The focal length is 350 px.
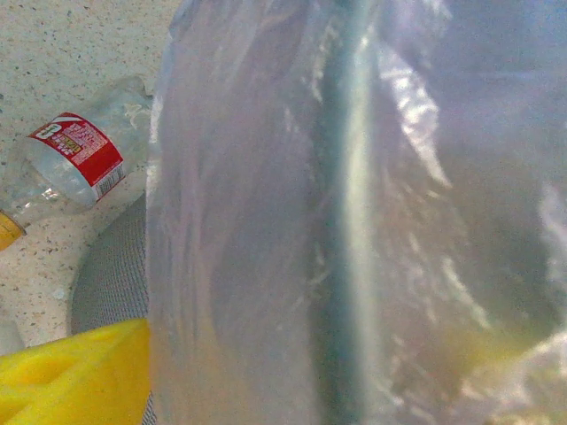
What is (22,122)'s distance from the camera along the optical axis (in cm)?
26.1

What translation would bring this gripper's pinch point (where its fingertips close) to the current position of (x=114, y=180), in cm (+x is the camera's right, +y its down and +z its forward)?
(-12.7, -5.8, 16.2)

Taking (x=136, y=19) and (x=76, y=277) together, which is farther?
(x=136, y=19)

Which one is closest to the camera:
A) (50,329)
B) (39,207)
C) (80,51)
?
(39,207)

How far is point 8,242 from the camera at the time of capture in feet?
0.692

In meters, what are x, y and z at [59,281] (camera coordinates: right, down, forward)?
(-0.167, 0.052, 0.255)

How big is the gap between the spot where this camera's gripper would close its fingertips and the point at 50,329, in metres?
0.233

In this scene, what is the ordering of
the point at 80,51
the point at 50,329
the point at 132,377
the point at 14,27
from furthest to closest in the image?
1. the point at 80,51
2. the point at 14,27
3. the point at 50,329
4. the point at 132,377

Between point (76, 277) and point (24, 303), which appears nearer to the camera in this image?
point (24, 303)

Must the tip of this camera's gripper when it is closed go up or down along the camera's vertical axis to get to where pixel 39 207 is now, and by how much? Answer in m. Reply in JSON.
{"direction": "up", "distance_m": 0.037}

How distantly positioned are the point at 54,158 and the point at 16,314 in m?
0.112

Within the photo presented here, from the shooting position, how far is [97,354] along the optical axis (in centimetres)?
7.0

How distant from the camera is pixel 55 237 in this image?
0.850 ft

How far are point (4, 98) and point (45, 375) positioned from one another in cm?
27.3

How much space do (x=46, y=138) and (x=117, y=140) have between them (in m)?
0.044

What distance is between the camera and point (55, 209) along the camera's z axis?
23.5cm

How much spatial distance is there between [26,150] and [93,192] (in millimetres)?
49

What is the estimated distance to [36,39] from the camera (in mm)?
280

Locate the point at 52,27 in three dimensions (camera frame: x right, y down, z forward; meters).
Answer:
(-0.196, -0.157, 0.290)

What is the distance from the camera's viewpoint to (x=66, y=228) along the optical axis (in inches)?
10.45

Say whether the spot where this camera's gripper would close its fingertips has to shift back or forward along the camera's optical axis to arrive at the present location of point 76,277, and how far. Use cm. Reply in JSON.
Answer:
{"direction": "forward", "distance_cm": 17.0}

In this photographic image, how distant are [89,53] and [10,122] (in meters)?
0.096

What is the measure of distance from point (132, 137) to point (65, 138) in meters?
0.051

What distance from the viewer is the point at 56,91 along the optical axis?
28.1cm

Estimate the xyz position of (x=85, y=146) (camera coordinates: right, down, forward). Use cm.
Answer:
(-13.3, -4.4, 23.0)

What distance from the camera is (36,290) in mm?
245

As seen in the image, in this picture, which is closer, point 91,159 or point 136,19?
point 91,159
